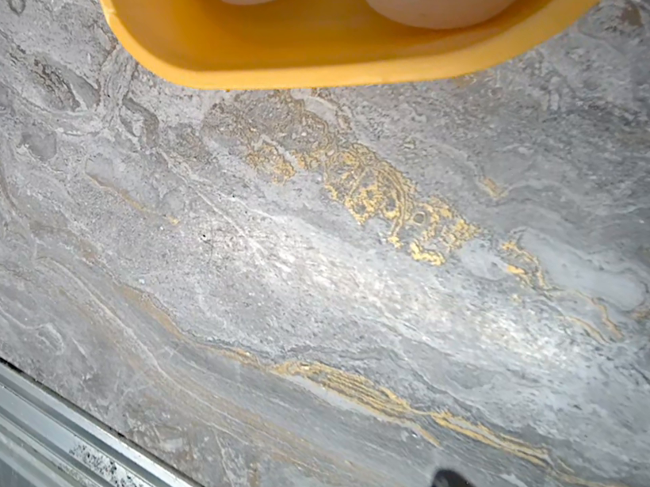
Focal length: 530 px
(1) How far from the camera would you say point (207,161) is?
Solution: 25.5 cm.
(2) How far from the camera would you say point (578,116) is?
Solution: Close to 20.7 cm.
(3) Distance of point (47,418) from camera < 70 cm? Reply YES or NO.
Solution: YES
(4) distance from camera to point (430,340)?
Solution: It's about 24.7 cm away.
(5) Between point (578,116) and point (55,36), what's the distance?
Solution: Best guess: 24.3 cm.
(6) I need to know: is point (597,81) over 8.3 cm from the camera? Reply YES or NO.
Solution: YES
